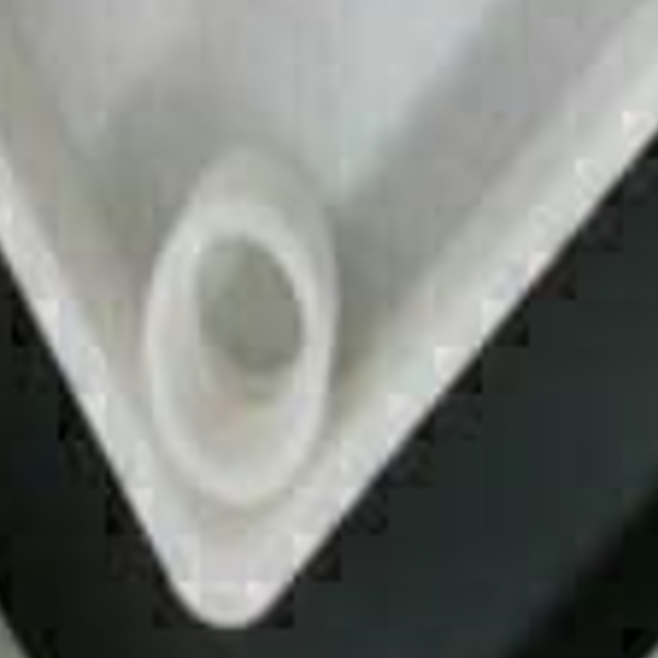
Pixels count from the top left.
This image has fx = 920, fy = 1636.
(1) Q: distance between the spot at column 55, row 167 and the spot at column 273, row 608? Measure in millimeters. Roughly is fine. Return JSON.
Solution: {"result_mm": 70}
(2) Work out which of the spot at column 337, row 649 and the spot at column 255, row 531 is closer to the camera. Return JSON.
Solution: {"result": "spot at column 255, row 531"}
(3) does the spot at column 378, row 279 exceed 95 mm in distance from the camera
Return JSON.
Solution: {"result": true}
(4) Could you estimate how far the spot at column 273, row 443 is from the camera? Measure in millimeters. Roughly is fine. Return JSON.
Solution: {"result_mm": 178}
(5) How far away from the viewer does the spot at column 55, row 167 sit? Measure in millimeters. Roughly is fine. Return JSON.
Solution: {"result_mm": 187}
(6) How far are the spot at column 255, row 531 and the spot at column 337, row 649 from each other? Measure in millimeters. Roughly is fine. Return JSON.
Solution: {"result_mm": 42}
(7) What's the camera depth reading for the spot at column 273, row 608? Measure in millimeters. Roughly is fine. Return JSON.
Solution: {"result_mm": 210}
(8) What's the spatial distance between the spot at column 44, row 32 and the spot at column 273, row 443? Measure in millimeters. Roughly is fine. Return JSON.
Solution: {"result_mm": 65}
